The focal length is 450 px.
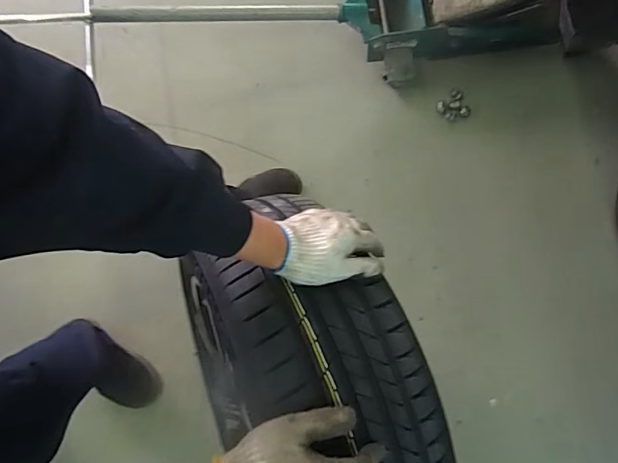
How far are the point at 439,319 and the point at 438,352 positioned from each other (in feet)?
0.267

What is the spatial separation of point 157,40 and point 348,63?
54.8cm

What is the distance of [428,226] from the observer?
1184 mm

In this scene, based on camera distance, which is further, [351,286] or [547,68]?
[547,68]

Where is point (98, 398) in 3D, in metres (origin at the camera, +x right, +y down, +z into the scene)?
(-0.499, 0.400, 1.200)

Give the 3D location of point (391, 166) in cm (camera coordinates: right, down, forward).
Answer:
(22.7, -17.9, 119.6)

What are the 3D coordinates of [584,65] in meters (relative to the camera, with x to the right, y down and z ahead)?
(0.793, -0.476, 1.177)

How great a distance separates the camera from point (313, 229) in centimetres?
54.8

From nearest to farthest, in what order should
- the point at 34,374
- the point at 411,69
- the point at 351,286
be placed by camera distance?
1. the point at 351,286
2. the point at 34,374
3. the point at 411,69

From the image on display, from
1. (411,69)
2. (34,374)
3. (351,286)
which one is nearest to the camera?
(351,286)

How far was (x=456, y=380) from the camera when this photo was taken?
44.90 inches

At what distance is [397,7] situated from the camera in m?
1.073

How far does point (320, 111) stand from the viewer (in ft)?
4.044

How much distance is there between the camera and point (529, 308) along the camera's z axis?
1.126 m

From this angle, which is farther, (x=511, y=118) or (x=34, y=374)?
(x=511, y=118)

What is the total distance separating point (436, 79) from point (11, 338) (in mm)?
1275

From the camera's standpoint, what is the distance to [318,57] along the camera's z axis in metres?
1.241

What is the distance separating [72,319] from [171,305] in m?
0.243

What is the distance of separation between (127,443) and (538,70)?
142.8cm

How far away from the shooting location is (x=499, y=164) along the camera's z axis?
1158mm

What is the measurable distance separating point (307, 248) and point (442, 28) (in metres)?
0.823

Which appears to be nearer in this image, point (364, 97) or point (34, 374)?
point (34, 374)

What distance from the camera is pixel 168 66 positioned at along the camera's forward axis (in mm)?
1287
